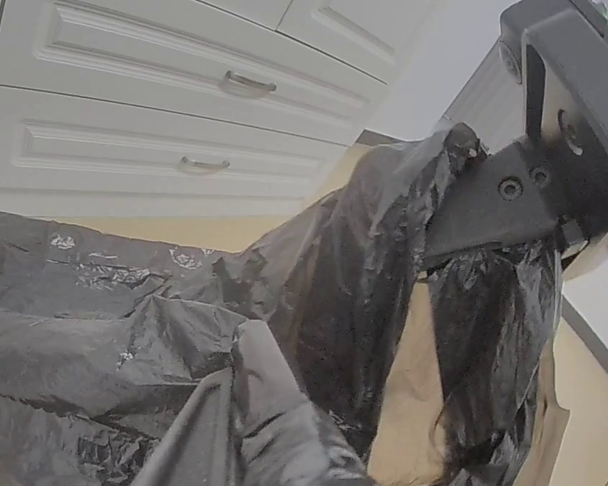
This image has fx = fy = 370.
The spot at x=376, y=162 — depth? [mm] Roughly 125 millimeters from the viewpoint.
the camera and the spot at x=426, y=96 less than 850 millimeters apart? no
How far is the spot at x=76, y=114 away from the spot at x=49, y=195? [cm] My estimate is 17 centimeters.
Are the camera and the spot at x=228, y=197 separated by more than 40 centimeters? yes
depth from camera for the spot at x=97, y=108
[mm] Roughly 472 millimeters.
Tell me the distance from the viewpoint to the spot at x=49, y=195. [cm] It's roughly 54 centimeters from the lens.
